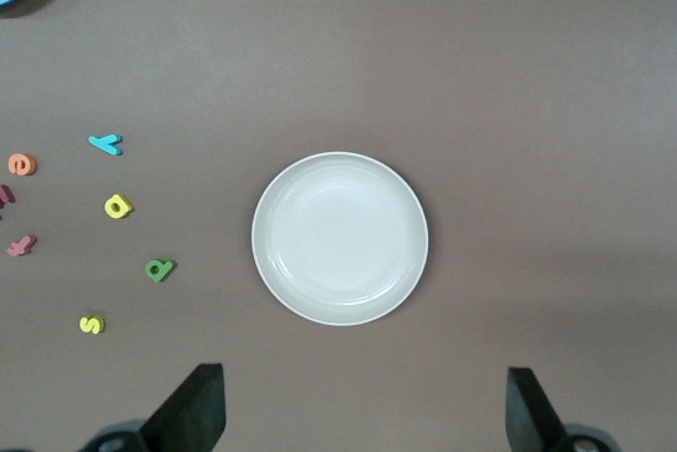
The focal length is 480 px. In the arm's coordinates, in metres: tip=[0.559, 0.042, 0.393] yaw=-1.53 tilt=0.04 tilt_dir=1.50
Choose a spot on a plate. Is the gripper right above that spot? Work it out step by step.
Plate: at (339, 226)
Spot straight below the gripper: (401, 216)
Error right in the picture: about -0.074 m
Error up in the picture: about -0.011 m
Picture right, in the arm's axes = (cos(yaw), sin(yaw)) = (cos(-1.53), sin(-1.53)) = (0.041, -0.999)
Picture up, in the arm's axes = (-sin(yaw), cos(yaw)) = (0.999, 0.041)
Move = error right * picture right + error up * picture up = -0.074 * (0.041, -0.999) + (-0.011) * (0.999, 0.041) = (-0.014, 0.073) m
Goal = tip + move = (0.559, 0.042) + (-0.014, 0.073) = (0.545, 0.115) m
Distance to move = sqrt((-0.014)^2 + 0.073^2) = 0.074 m
Lined up (within 0.02 m)? 0.074 >= 0.02, so no
